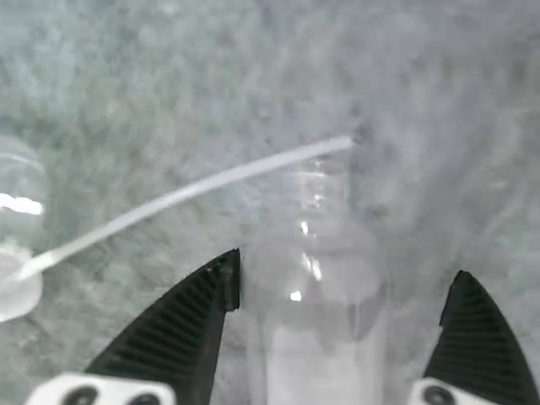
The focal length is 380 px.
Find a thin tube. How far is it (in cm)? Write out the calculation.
Location: (214, 181)
Opposite edges: (24, 265), (343, 135)
Size in pixels = √((343 - 24)² + (265 - 135)²) = 344 px
True size ≈ 10.8 cm
Distance = focal length × true size / size in pixels = 380 × 10.8 / 344 = 11.9 cm
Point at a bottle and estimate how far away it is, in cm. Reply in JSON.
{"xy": [23, 179], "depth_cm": 11.2}
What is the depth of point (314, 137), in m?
0.113
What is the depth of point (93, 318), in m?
0.134
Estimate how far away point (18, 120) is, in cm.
10.5
